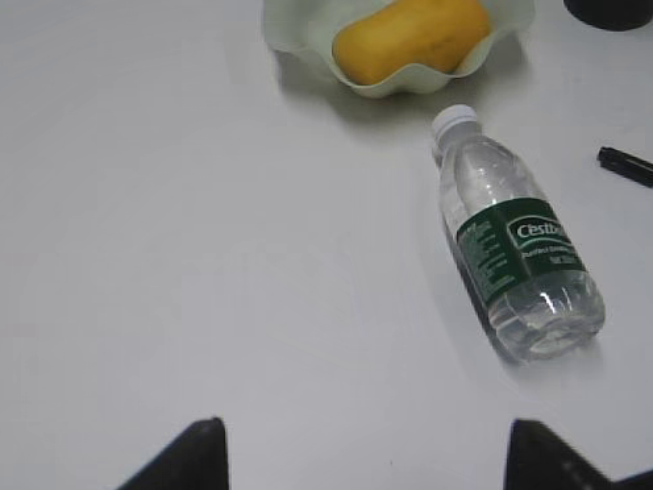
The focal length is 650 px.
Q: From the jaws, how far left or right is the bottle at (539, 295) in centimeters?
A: 9.5 centimeters right
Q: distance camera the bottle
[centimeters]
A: around 33.9 centimeters
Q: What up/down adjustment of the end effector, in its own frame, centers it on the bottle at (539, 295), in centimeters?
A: 5.1 centimeters down
